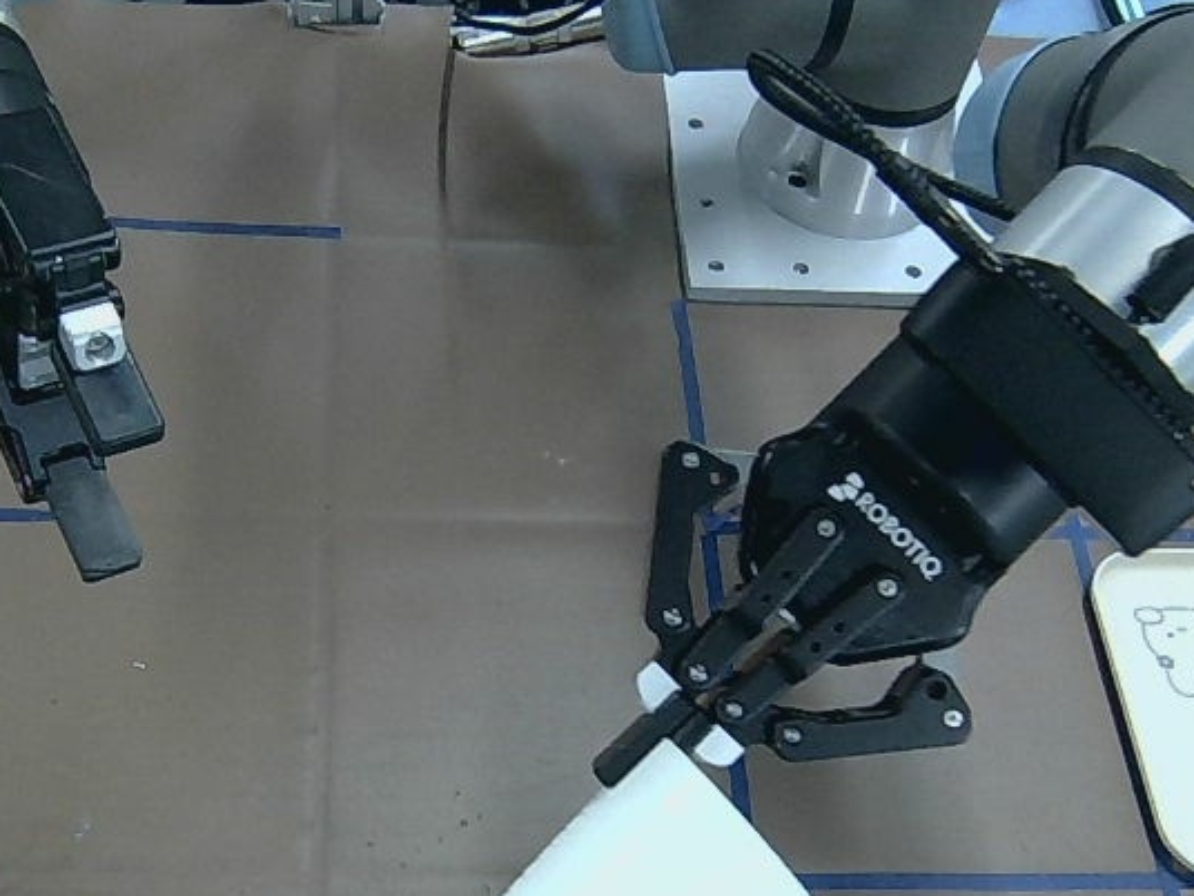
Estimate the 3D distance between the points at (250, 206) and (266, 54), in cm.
15.7
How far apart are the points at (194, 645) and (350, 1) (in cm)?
54.8
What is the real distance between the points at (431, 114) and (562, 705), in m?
0.493
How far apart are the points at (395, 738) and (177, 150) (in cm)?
50.3
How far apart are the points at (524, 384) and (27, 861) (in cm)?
44.7
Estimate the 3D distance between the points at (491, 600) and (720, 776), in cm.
17.4
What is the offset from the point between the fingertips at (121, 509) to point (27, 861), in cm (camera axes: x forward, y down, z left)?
35.6, 16.2, 12.6
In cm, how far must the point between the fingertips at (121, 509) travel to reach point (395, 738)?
41.9
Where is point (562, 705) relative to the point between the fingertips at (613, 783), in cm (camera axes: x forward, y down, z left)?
42.7, -0.9, -1.6
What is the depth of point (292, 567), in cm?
95.1
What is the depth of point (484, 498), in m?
0.987
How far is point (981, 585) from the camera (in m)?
0.463
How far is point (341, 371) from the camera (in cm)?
102.9
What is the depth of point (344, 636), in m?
0.934
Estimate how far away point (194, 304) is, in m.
1.050
